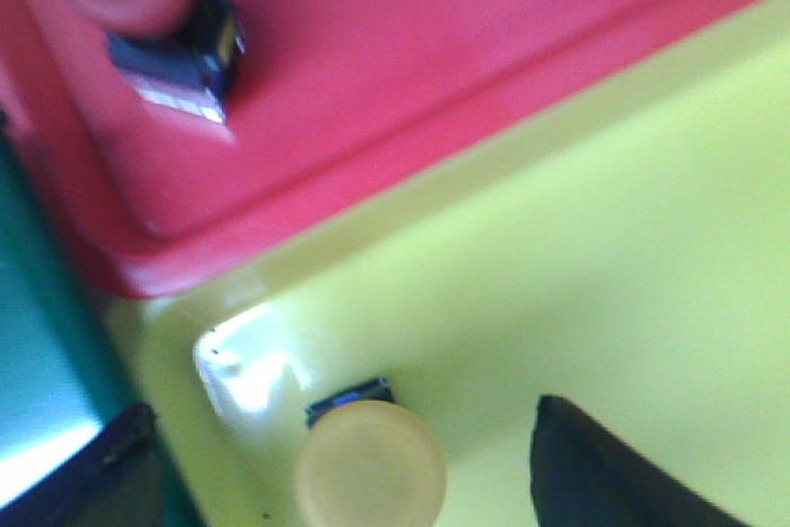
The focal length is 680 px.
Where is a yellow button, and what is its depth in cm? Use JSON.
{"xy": [369, 462], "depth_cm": 17.3}
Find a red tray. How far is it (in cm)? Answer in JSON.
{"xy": [394, 57], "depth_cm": 25.9}
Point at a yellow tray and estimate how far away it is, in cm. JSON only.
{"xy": [593, 258], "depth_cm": 25.3}
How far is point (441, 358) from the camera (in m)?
0.25
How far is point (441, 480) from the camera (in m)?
0.17
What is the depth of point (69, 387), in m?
0.18
